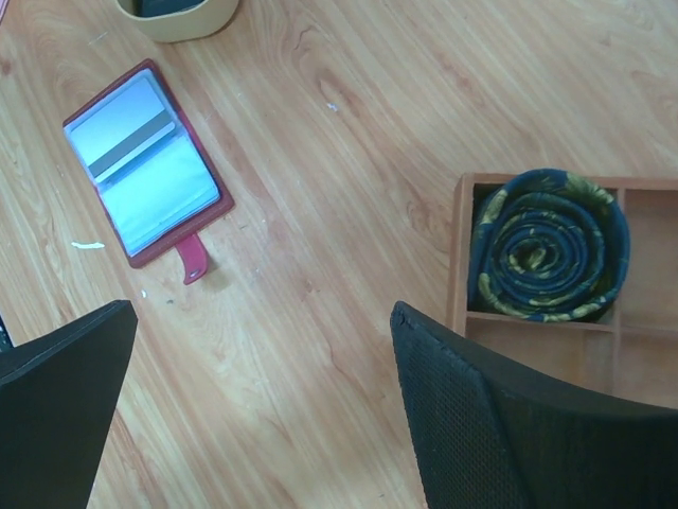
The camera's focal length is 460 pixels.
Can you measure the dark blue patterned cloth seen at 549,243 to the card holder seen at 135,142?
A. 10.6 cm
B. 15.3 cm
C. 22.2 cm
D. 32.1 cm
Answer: D. 32.1 cm
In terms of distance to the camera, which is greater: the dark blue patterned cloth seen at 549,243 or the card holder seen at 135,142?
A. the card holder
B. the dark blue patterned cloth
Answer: A. the card holder
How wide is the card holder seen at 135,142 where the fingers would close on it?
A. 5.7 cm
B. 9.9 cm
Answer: B. 9.9 cm
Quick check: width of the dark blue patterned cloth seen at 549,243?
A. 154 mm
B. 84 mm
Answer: B. 84 mm
